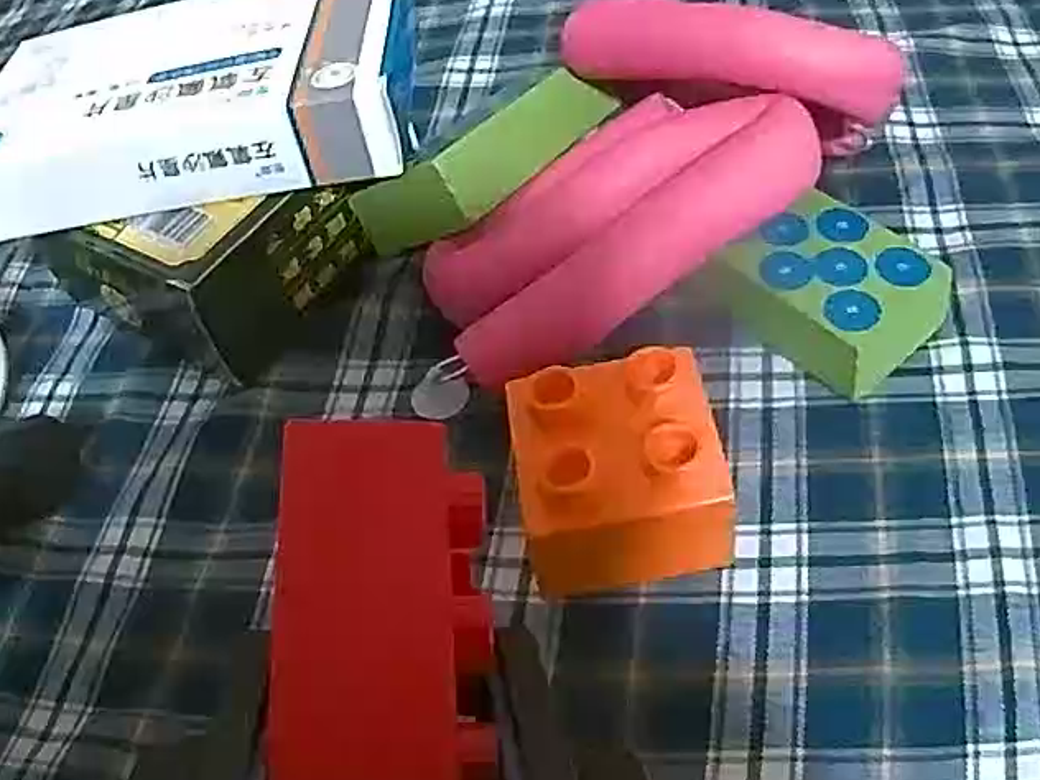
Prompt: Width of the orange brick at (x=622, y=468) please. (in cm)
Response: roughly 3.1 centimeters

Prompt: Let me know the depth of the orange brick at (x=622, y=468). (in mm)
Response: roughly 149 millimeters

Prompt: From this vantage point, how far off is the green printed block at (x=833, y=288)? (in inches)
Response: roughly 6.5 inches

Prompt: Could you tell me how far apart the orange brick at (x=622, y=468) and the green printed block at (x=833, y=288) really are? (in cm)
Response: roughly 5.4 centimeters

